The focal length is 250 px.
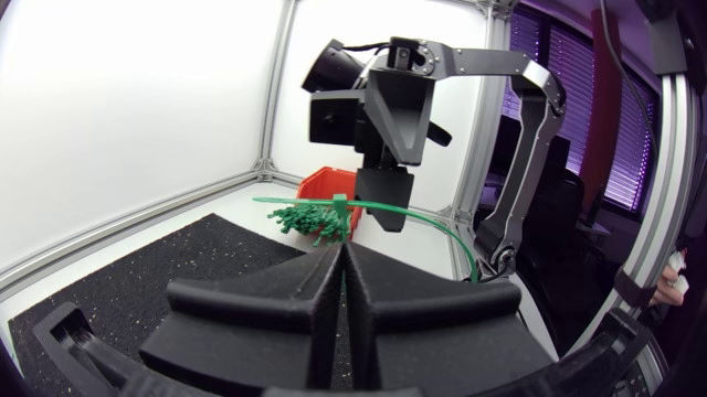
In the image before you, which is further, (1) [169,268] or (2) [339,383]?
(1) [169,268]

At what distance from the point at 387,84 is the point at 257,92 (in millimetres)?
763

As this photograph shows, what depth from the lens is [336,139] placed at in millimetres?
231

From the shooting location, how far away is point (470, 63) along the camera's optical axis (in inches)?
11.93

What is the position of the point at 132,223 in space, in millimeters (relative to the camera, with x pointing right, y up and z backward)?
(-468, -97, -404)

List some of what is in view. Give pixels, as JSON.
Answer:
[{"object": "tie", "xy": [331, 204]}]

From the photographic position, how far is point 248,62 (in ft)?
2.343

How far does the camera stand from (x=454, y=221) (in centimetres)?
72.7

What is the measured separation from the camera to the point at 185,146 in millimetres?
578

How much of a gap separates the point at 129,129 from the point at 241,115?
410 millimetres

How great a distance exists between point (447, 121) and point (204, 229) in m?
0.740

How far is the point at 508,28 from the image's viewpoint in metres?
0.551

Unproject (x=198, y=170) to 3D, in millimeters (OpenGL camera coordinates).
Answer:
(-423, 27, -647)

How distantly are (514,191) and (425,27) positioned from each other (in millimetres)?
605

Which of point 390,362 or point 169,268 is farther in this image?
point 169,268

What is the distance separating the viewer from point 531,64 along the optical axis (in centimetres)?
29.1

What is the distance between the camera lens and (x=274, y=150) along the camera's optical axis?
92.8 cm

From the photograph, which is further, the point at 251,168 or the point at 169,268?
the point at 251,168
